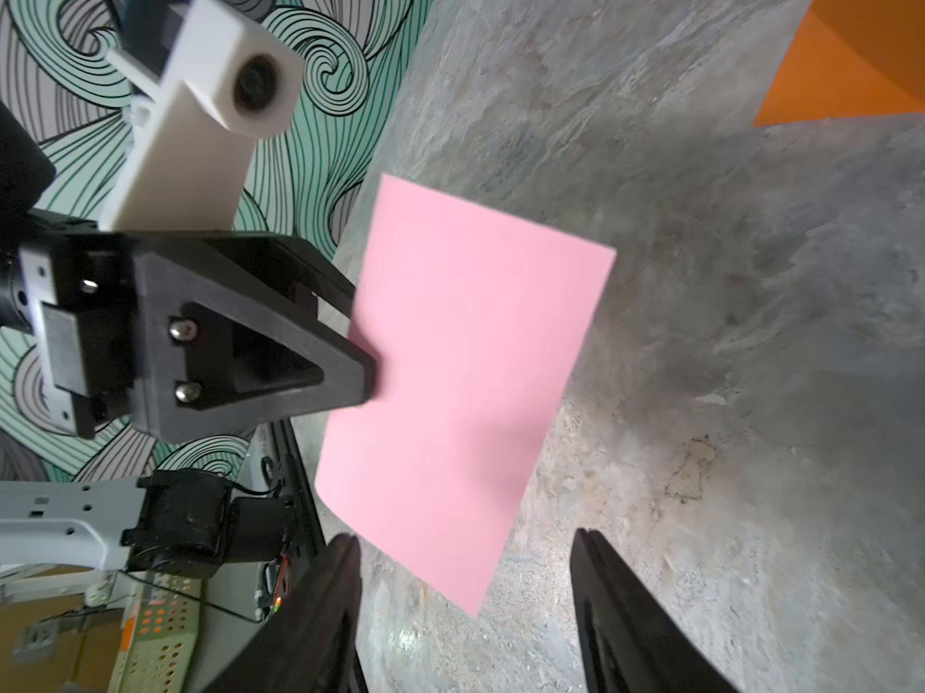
the orange paper at (x=874, y=59) lateral displacement from the gripper axis: right 158 mm
the pink paper at (x=477, y=292) offset left or right of the jaws: right 5 mm
wrist cam up-down from the gripper's centerline to the pink paper at (x=477, y=292): up 47 mm
end effector to the pink paper at (x=477, y=292) axial: 51 mm
the orange paper at (x=874, y=59) along-axis offset from fingertips: 117 mm
Own-frame vertical TCP shift toward the orange paper at (x=874, y=59): up
